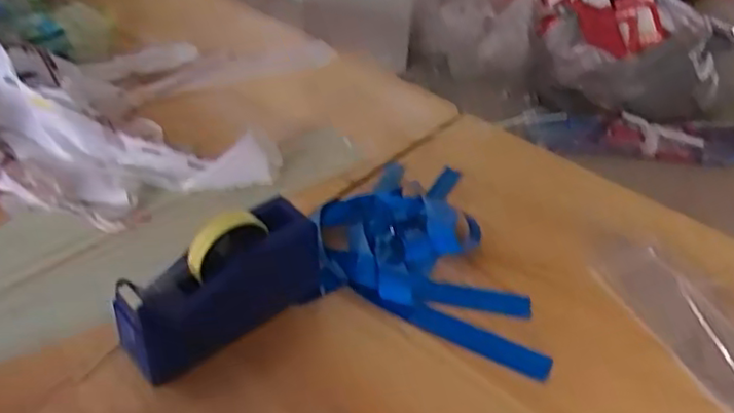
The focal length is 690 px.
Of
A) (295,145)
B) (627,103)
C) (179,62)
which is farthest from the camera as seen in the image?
(627,103)

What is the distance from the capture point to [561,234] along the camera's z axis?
0.800 metres

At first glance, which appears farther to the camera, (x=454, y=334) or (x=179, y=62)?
(x=179, y=62)

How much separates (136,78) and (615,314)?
732 mm

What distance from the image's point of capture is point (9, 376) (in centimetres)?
64.5

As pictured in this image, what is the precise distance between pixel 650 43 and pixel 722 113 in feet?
1.506

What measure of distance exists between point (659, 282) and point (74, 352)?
62.6 centimetres

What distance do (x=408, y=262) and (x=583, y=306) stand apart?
0.635ft

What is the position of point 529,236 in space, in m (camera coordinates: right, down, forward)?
(0.190, 0.035, 0.800)

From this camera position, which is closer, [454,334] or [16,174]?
[454,334]

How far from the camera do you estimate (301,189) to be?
2.808ft

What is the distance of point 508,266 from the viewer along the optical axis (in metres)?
0.778

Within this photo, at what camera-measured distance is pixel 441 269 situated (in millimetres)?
777

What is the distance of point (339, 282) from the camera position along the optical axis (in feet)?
2.484

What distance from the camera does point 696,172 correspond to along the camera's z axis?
1749mm

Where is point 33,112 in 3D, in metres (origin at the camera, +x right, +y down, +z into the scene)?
(-0.403, -0.114, 0.827)

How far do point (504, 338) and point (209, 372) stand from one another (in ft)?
0.981

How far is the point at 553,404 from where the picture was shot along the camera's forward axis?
650 mm

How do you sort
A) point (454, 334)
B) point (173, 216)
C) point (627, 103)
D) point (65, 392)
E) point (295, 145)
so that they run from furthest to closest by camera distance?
point (627, 103) > point (295, 145) > point (173, 216) > point (454, 334) > point (65, 392)

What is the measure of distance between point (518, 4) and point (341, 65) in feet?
3.725

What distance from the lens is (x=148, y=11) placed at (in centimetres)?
126.0

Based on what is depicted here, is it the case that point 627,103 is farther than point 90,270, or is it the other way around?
point 627,103

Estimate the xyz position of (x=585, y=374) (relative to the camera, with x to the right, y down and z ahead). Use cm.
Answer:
(21.2, 16.3, 66.7)
